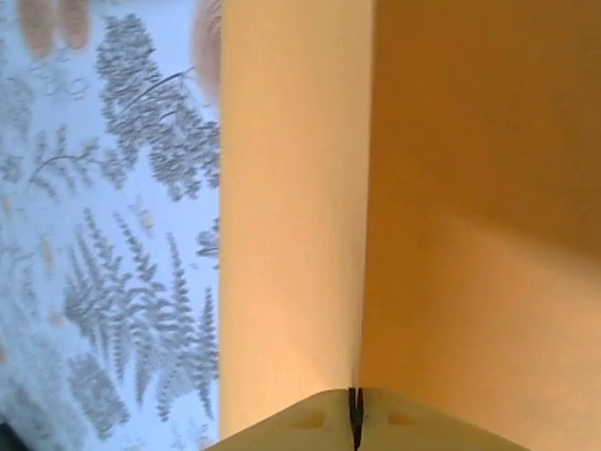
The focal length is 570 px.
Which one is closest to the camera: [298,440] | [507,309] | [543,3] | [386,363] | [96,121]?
[298,440]

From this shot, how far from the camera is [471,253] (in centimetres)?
12.6

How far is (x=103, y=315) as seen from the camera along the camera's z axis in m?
0.294

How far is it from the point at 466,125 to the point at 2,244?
0.358 m

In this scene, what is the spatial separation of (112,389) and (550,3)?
28.6 centimetres

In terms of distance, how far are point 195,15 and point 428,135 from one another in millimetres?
93

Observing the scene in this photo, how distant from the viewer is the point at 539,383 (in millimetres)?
122

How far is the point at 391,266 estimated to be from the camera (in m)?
0.143

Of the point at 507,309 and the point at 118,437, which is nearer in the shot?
the point at 507,309

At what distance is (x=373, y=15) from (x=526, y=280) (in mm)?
69

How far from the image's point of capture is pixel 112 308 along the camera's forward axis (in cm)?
28.2

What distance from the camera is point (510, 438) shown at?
0.430 ft

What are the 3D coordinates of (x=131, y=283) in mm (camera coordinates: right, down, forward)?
(-75, 26, 260)

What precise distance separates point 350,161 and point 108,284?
0.177 meters

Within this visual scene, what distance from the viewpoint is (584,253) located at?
0.352ft

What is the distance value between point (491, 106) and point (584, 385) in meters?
0.061

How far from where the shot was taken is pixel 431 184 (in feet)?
0.423

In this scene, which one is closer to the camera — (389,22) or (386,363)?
(389,22)

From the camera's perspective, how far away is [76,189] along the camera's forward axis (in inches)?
11.00

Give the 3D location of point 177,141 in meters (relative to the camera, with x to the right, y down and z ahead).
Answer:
(-0.043, -0.030, 0.204)

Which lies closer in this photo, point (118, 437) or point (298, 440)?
point (298, 440)

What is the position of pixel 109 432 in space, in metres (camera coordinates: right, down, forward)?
(-0.106, 0.116, 0.331)

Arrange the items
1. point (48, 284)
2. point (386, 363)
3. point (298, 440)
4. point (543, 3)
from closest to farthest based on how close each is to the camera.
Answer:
1. point (298, 440)
2. point (543, 3)
3. point (386, 363)
4. point (48, 284)
